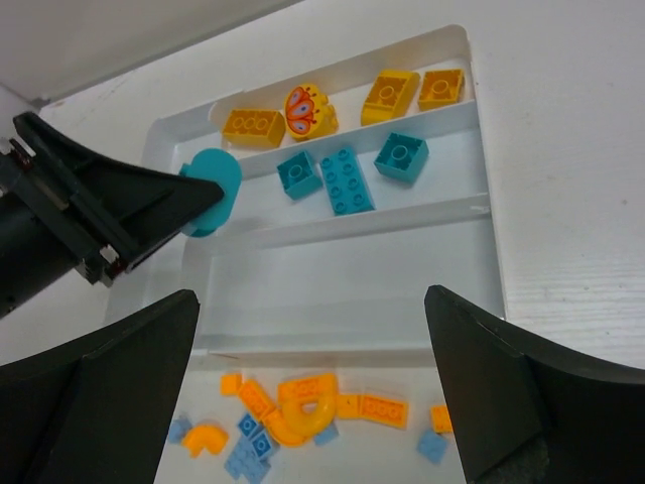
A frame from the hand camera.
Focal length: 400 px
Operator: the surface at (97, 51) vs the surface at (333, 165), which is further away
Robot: The surface at (97, 51).
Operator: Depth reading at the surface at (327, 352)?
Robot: Approximately 28.8 cm.
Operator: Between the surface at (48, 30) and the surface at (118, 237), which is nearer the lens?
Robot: The surface at (118, 237).
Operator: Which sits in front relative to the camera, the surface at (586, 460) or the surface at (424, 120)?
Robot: The surface at (586, 460).
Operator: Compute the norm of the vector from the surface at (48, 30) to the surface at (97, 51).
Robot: Approximately 6.4 cm.
